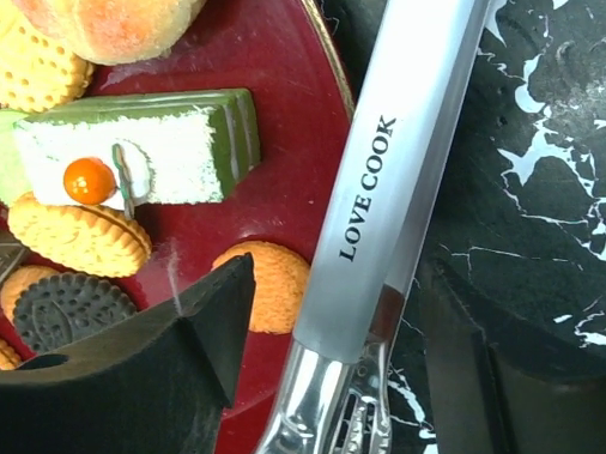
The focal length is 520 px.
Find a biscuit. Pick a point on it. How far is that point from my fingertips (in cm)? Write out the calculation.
Where the fingertips would meet: at (332, 268), depth ≈ 14.9 cm
Biscuit: at (85, 237), depth ≈ 17.7 cm
Forward = object depth - fingertip depth = 17.7 - 14.9 = 2.8 cm
Right of the fingertips ≈ -8.6 cm
Down from the fingertips ≈ -0.7 cm
Straight-line distance = sqrt(forward^2 + right^2 + down^2) = sqrt(2.8^2 + (-8.6)^2 + (-0.7)^2) = 9.1 cm
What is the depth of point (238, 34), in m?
0.163
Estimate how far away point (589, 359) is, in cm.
8.2
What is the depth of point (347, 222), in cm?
13.7
